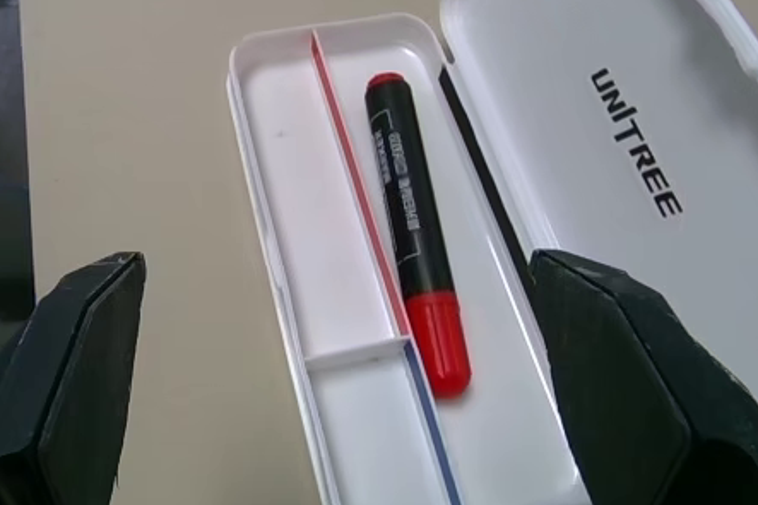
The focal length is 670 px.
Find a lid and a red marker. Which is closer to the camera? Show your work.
Lid: at (649, 144), depth ≈ 19.9 cm
Red marker: at (425, 276), depth ≈ 22.6 cm
Comparison: 19.9 < 22.6
Closer to the camera: lid
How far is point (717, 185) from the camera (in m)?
0.180
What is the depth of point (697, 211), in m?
0.185
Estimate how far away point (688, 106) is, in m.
0.188
